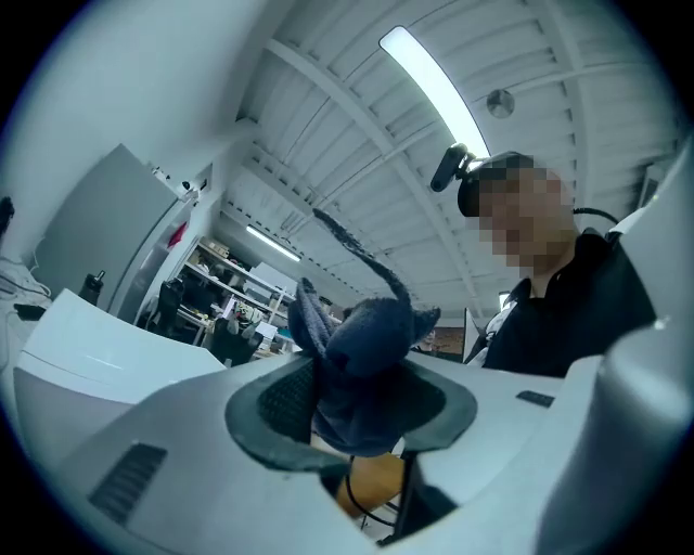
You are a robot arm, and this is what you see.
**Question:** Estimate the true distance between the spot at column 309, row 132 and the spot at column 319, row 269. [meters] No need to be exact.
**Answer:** 3.32 m

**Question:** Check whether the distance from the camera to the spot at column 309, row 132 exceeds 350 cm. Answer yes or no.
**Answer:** no

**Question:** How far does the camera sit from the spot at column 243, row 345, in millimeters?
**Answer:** 1441 mm

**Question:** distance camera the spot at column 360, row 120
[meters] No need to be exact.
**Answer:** 1.06 m

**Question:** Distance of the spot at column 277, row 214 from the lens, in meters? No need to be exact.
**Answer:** 2.83 m

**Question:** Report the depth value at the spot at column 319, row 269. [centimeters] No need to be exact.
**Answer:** 439 cm

